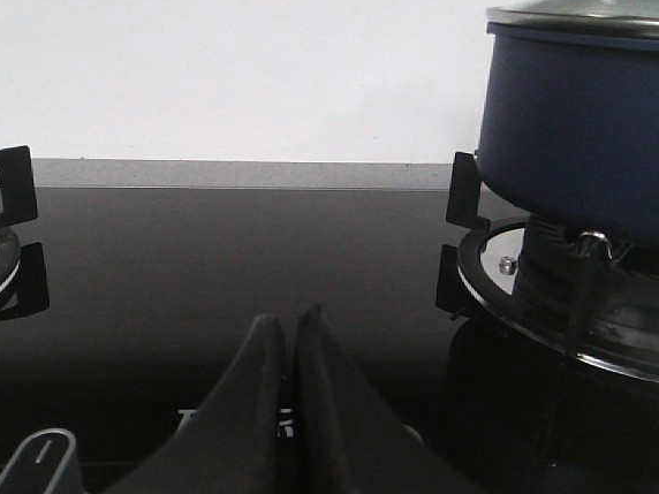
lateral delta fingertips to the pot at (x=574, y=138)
Right by 0.13 metres.

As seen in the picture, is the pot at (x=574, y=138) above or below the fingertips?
Above.

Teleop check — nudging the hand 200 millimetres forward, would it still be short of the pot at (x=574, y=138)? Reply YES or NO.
NO.

